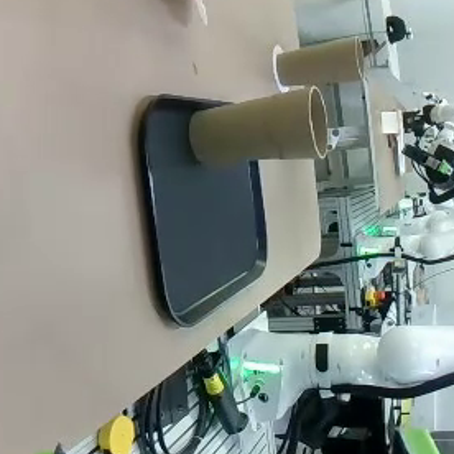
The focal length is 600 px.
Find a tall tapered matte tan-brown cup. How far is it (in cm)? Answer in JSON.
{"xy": [285, 124], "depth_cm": 66.6}
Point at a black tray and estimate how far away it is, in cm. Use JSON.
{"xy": [204, 213], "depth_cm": 75.6}
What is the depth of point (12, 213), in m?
0.44
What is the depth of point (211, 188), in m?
0.78
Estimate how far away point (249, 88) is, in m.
0.95
